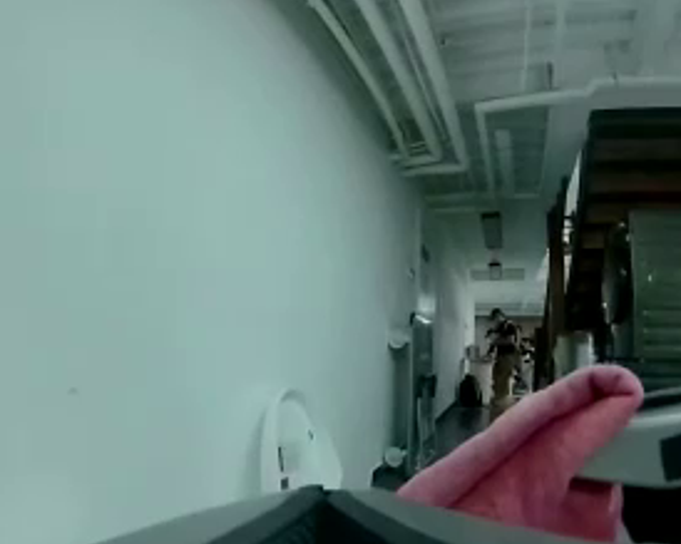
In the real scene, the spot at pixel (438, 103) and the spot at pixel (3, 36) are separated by 2.11 m, point to point.
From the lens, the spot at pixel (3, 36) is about 0.52 m away.
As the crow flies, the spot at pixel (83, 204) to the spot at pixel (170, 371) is 0.46 m.
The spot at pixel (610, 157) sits 2.36 m from the camera.
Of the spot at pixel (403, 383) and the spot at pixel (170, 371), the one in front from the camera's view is the spot at pixel (170, 371).
